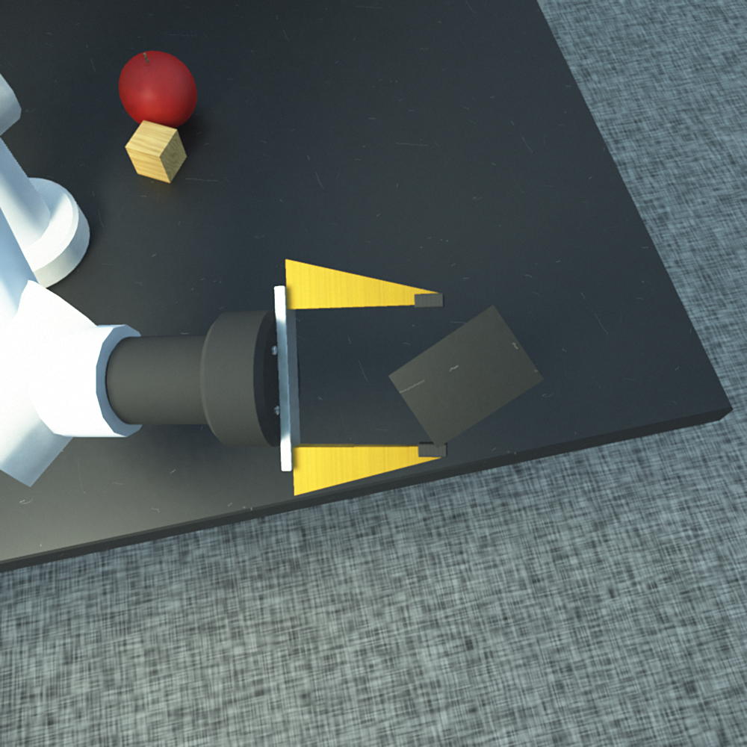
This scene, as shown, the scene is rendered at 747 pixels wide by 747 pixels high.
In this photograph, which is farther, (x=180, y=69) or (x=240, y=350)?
(x=180, y=69)

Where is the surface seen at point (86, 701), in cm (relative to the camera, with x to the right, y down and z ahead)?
(-53.3, 60.9, 124.8)

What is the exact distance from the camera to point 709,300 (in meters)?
1.606

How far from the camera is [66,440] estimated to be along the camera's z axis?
42.0 cm

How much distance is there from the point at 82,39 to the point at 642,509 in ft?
4.175

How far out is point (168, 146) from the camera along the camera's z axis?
0.670 metres

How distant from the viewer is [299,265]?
0.382m

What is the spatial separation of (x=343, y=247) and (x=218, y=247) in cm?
12.3

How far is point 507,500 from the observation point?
4.603 ft

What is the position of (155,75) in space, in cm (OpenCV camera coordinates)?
(-21.6, -29.4, 66.5)

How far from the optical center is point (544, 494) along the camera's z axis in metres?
1.408

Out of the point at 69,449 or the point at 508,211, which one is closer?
the point at 69,449

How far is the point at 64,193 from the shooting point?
64.5 cm

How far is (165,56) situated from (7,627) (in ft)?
3.744

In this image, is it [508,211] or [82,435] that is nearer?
[82,435]

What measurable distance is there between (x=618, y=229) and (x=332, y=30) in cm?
41.0

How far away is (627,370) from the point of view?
597 millimetres
